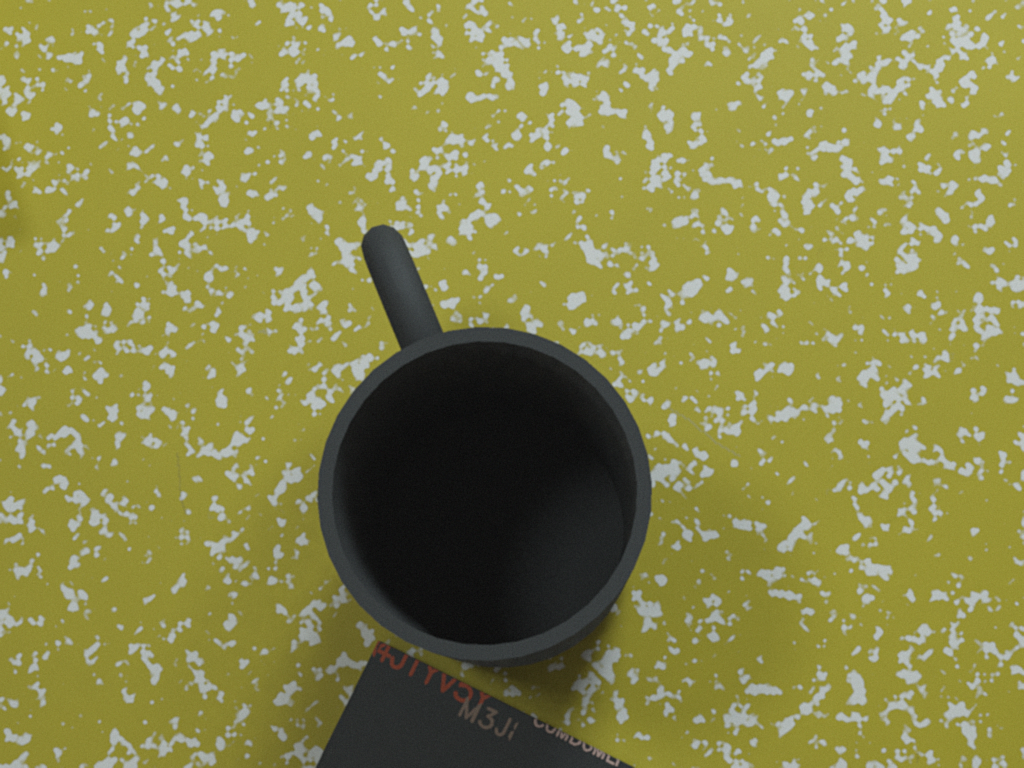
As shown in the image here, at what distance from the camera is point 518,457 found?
443 mm

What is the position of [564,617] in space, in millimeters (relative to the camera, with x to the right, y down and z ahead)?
(13, 58, 435)

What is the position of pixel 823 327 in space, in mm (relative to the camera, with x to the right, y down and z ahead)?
(80, -15, 450)

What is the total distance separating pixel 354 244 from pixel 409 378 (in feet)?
0.311

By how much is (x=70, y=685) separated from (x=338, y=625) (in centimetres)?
6.9

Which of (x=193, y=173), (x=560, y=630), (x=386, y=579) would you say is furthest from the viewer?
(x=193, y=173)

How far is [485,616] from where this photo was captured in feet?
1.431

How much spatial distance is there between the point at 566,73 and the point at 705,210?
0.172 feet

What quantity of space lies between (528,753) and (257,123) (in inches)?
7.03

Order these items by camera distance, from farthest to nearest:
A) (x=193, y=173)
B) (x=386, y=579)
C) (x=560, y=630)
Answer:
(x=193, y=173), (x=386, y=579), (x=560, y=630)

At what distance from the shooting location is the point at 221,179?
462 mm

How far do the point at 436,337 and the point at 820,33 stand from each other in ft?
0.545

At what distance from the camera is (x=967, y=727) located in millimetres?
432

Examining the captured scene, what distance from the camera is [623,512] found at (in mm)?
429

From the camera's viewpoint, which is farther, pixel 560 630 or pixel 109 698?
pixel 109 698

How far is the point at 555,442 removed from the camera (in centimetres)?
44.3

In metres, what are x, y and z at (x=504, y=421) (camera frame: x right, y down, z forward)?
(-0.002, 0.010, 0.445)

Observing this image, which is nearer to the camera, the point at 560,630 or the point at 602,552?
the point at 560,630

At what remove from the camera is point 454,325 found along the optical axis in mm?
453

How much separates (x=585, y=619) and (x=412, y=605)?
9.9 centimetres

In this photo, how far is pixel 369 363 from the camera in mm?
452

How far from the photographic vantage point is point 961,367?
17.61 inches
